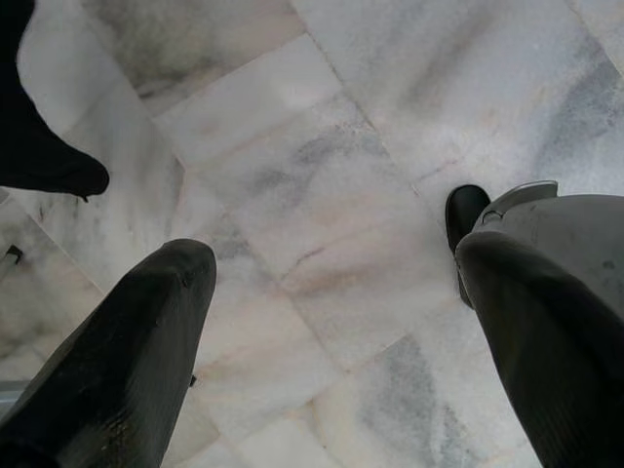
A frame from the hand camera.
Q: I'd like the distance from the camera to the marble floor near [322, 195]. Use centimetres.
A: 65.6 cm
Q: Along the viewing direction, how far away is the surface at [379, 369]? Use centimetres.
A: 67.3 cm
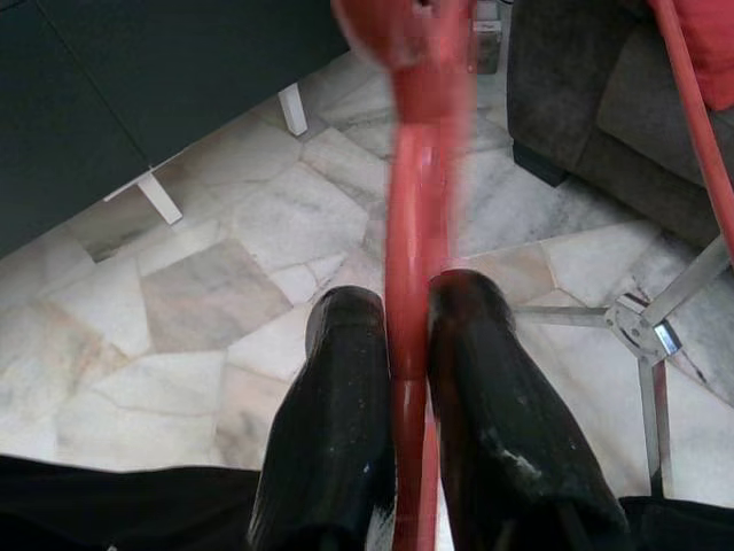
Q: I'd like the distance from the camera to the surface at [553, 352]. Use centimetres.
A: 83.7 cm
Q: Along the viewing direction, how far away is the surface at [522, 40]? Use centimetres.
A: 83.9 cm
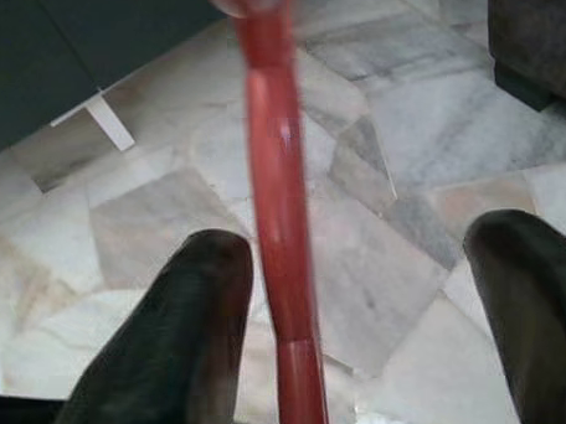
Q: I'd like the distance from the camera to the surface at [462, 26]. Use centimetres.
A: 113.1 cm
Q: Along the viewing direction, how far away is the surface at [549, 215]? Use centimetres.
A: 86.0 cm
